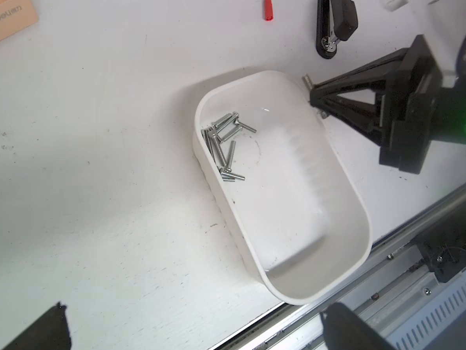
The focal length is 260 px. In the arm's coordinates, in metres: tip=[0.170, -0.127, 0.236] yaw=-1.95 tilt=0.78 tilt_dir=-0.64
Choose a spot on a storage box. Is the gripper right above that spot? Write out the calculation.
Storage box: pixel (296, 216)
Spot straight below the gripper: (151, 269)
Offset right in the image: about 0.196 m
Offset up in the image: about 0.060 m
Image right, in the arm's axes = (cos(yaw), sin(yaw)) = (cos(-1.95), sin(-1.95)) = (-0.370, -0.929)
Image up, in the arm's axes = (-sin(yaw), cos(yaw)) = (0.929, -0.370)
Move = offset right * image right + offset up * image up = 0.196 * (-0.370, -0.929) + 0.060 * (0.929, -0.370) = (-0.017, -0.204) m
Target = tip + move = (0.170, -0.127) + (-0.017, -0.204) = (0.153, -0.331) m
Distance to move = sqrt((-0.017)^2 + (-0.204)^2) = 0.205 m
Lined up (within 0.02 m)? 0.205 >= 0.02, so no
